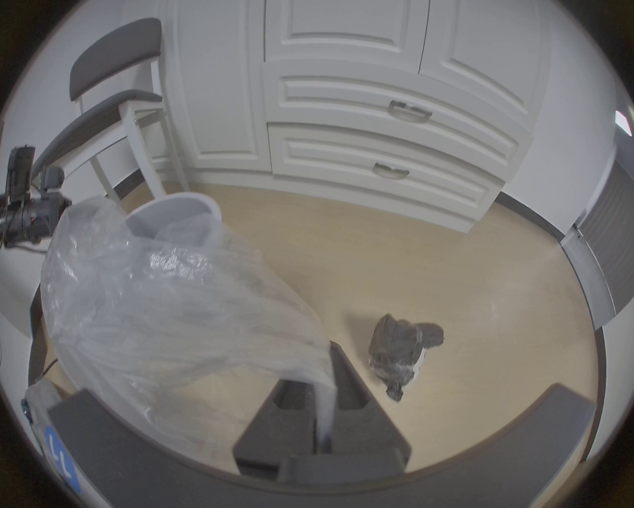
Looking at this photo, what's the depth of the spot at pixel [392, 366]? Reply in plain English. Approximately 20 cm.
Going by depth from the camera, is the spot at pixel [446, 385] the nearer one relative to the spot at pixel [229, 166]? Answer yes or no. Yes.
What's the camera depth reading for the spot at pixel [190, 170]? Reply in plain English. Depth: 64 cm.
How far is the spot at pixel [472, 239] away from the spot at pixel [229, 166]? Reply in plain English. I get 102 cm.
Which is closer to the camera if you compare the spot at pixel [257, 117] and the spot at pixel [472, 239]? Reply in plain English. The spot at pixel [257, 117] sits closer.
